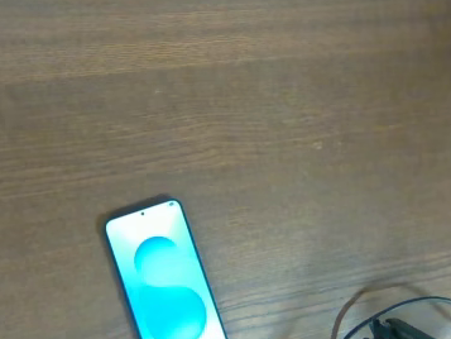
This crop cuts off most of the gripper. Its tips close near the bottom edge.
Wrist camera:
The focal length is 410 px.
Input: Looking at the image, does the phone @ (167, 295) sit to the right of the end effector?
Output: No.
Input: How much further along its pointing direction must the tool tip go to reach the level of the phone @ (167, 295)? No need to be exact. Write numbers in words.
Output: Twenty-two centimetres.
